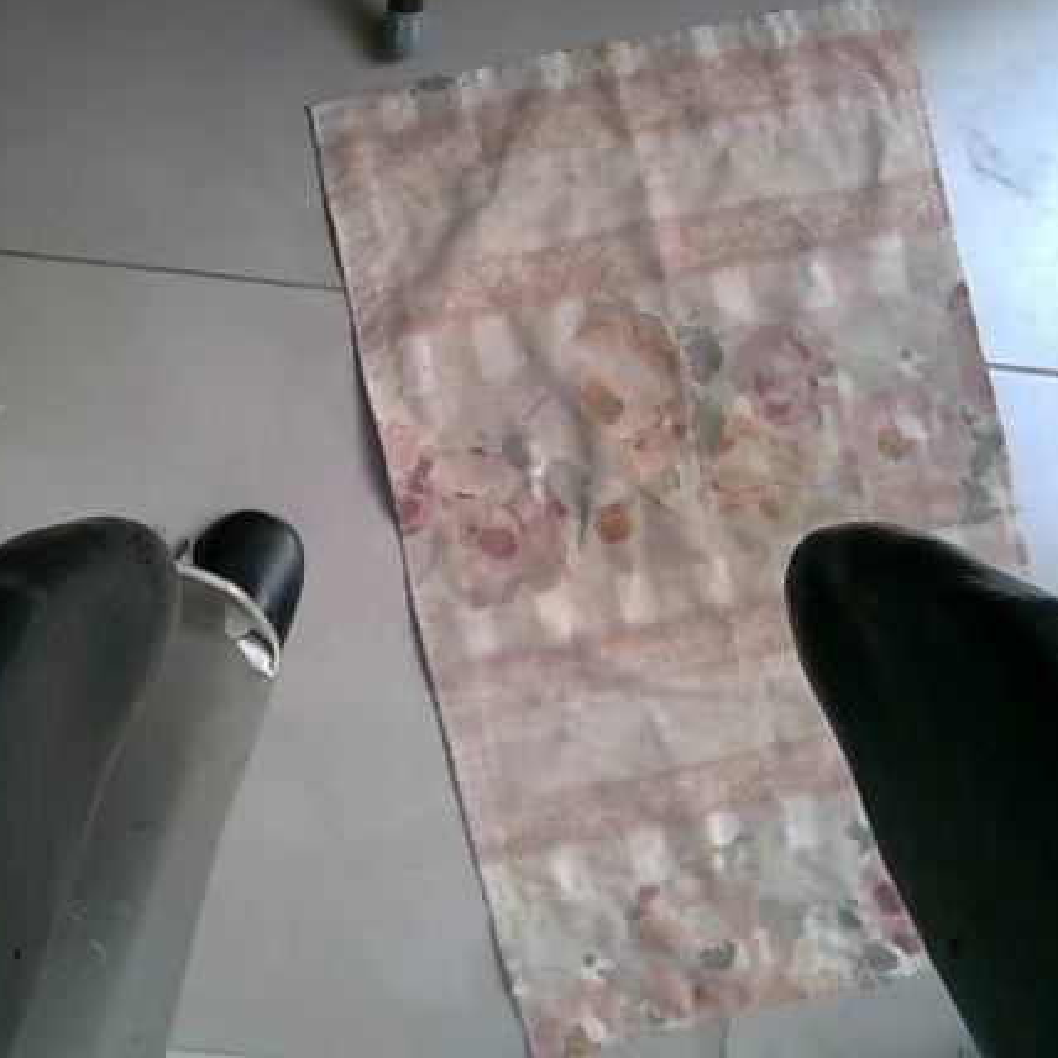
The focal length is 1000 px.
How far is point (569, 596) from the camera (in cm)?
63.7
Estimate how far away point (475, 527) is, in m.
0.63
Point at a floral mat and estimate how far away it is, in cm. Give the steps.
Position in the image: (678, 465)
Opposite edges: (605, 44), (810, 996)
Span in the image = sqrt((810 - 605)^2 + (996 - 44)^2) = 974 px
Physical span: about 63.2 cm
Distance = focal length * physical span / span in the image = 1000 * 63.2 / 974 = 64.9 cm
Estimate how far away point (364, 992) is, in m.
0.63
